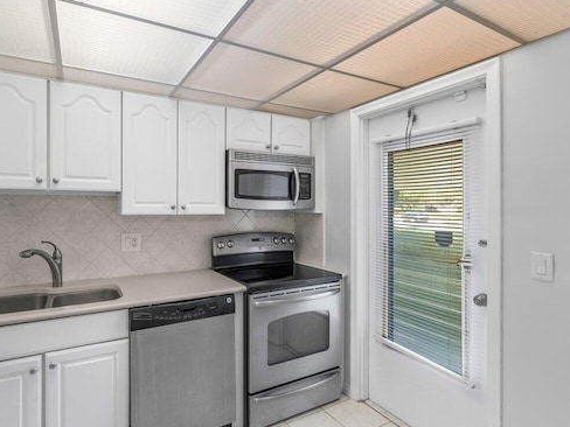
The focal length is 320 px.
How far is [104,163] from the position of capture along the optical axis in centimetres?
188

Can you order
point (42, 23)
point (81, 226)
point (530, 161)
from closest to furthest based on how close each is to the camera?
point (42, 23) → point (530, 161) → point (81, 226)

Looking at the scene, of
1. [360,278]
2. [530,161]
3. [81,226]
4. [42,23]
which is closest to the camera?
[42,23]

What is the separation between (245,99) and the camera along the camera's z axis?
7.33 ft

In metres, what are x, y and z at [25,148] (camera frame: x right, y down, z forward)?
(-1.45, -0.36, 1.64)

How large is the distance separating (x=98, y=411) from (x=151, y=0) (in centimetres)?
194

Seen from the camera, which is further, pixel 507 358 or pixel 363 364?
pixel 363 364

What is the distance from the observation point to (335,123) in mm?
2628

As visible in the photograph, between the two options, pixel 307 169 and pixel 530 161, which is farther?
pixel 307 169

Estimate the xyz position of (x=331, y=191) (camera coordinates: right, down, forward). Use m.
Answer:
(0.36, -0.18, 2.67)

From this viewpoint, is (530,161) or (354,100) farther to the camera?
(354,100)

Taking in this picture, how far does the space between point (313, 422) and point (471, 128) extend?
2.07 m

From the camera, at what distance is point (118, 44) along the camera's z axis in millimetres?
1411

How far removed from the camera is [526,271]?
1.62 m

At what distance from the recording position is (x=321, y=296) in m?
2.37

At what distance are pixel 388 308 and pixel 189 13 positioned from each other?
2.18 metres

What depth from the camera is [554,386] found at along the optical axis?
1.55m

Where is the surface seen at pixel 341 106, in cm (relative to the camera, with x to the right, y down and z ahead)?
(41, -80, 246)

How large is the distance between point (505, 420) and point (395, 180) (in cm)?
142

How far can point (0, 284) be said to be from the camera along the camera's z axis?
1.82 m

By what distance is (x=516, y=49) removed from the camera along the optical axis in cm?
162

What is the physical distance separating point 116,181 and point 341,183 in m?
1.63

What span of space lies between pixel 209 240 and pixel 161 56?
146 cm
